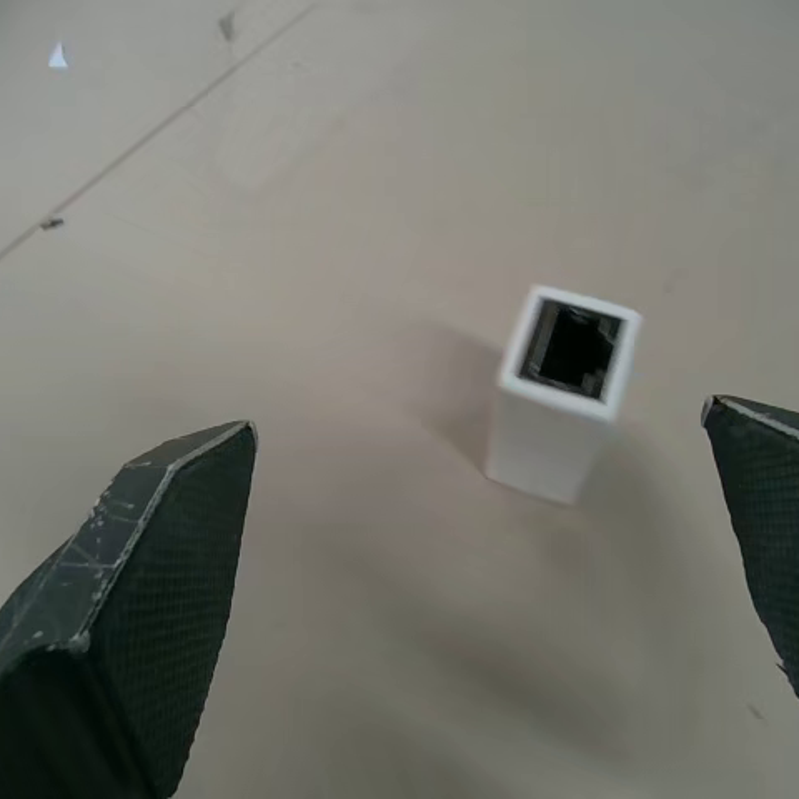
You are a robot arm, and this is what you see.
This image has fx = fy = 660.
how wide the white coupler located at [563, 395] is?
Approximately 20 millimetres.
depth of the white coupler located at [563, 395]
I'd say 101 millimetres.
